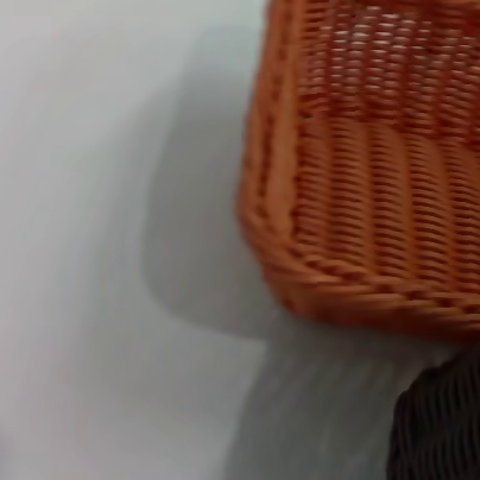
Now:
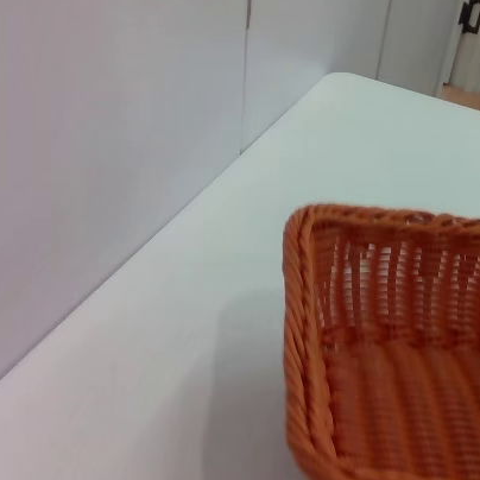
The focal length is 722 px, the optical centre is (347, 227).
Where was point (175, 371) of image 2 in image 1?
[162, 13]
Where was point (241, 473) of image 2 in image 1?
[218, 121]
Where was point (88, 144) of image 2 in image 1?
out of view
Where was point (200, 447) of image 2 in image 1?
[180, 88]
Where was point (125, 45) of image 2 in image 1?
out of view
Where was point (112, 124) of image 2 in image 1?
out of view
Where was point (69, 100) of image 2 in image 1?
out of view
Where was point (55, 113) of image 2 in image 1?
out of view
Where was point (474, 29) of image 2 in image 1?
out of view
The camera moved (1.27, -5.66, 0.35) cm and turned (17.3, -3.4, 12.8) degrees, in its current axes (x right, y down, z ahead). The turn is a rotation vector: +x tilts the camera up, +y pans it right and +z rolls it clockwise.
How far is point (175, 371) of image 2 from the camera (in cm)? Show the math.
Same point in image 1: (162, 13)
Lens distortion: small
Without the rotation = (162, 13) rotated by (-17.3, 3.4, -12.8) degrees = (195, 276)
Parallax in y = 276 - 371 = -95 px
Pixels from centre = 276 - 227 = 49 px
Depth = (focal length · move down - pixels from centre · move ahead) / parallax = (722 · (-5.66) - 49 · 0.35) / (-95) = (-4086.52 - 17.15) / (-95) = -4103.67 / (-95) = 43.2 cm
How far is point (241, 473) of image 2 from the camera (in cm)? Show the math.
Same point in image 1: (218, 121)
Lens distortion: small
Without the rotation = (218, 121) rotated by (-17.3, 3.4, -12.8) degrees = (265, 365)
Parallax in y = 365 - 473 = -108 px
Pixels from centre = 365 - 227 = 138 px
Depth = (focal length · move down - pixels from centre · move ahead) / parallax = (722 · (-5.66) - 138 · 0.35) / (-108) = (-4086.52 - 48.3) / (-108) = -4134.82 / (-108) = 38.3 cm
